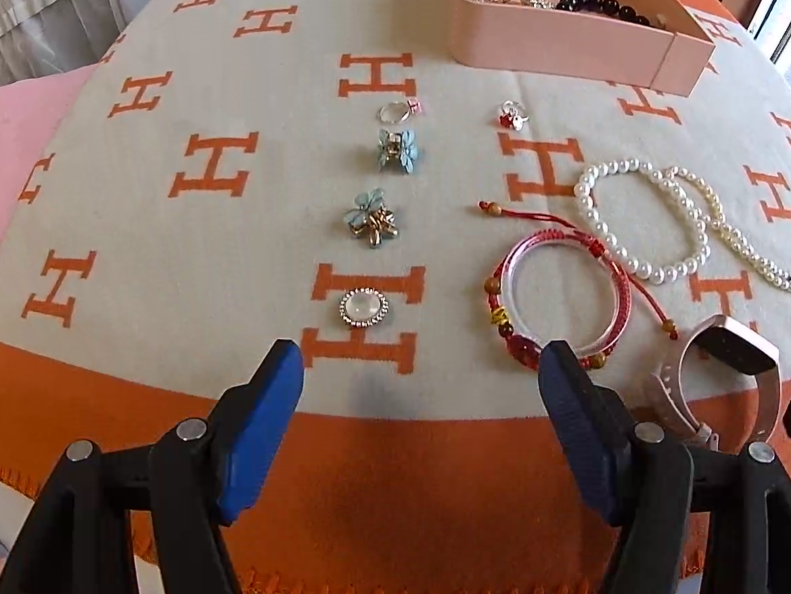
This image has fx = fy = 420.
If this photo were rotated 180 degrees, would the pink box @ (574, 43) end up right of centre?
no

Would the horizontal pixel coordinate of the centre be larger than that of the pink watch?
no

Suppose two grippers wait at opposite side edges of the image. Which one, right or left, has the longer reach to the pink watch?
left

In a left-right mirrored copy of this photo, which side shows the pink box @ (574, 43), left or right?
left

